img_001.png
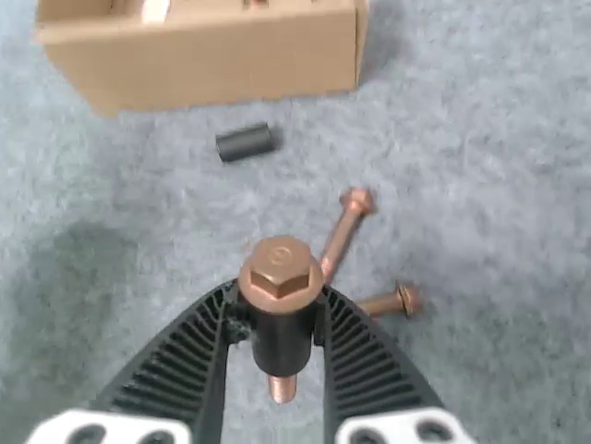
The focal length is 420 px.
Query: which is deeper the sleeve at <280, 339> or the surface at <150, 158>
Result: the surface at <150, 158>
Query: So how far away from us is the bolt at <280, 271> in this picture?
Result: 10.4 cm
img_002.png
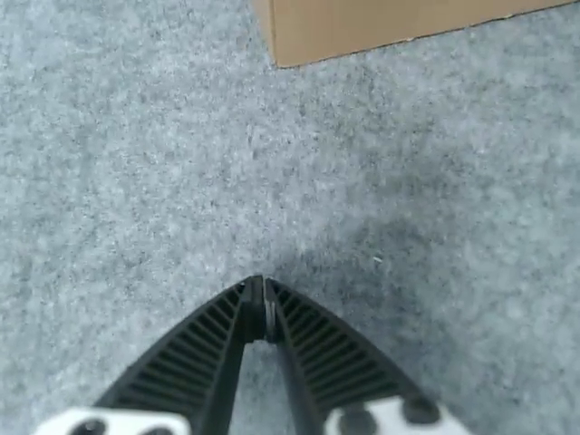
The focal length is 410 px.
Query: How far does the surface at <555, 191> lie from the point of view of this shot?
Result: 16.3 cm
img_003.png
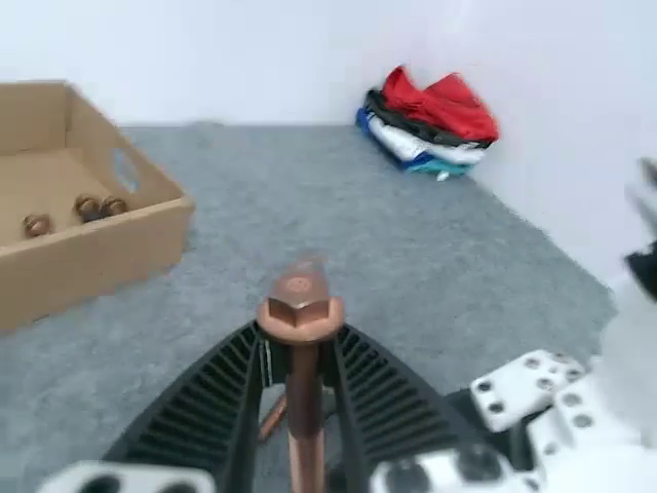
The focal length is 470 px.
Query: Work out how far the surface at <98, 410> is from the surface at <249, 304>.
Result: 11.6 cm
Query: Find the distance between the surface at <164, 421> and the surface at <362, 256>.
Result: 34.0 cm
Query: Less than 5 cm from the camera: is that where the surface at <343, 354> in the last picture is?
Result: no
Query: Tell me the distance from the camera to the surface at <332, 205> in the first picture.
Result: 25.0 cm
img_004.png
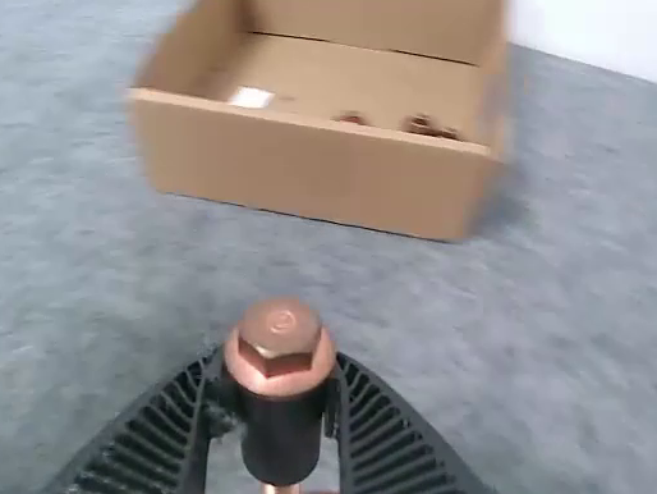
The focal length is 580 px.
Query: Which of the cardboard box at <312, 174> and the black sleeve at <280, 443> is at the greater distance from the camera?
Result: the cardboard box
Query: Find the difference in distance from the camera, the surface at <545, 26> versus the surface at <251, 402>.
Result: 33.6 cm
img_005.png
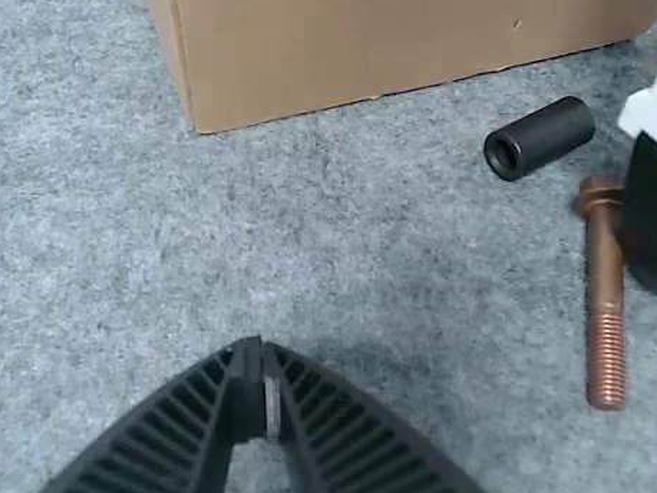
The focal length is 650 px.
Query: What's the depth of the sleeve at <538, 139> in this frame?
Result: 21.4 cm
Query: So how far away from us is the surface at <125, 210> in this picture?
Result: 20.3 cm
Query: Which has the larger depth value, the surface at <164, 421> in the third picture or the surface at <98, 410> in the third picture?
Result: the surface at <98, 410> in the third picture
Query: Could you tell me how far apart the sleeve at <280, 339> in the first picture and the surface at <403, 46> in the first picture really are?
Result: 24.6 cm
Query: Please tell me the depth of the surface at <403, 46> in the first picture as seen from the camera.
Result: 29.1 cm
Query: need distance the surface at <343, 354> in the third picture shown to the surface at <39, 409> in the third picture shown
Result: 18.6 cm
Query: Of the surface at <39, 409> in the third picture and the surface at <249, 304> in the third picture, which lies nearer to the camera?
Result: the surface at <39, 409> in the third picture
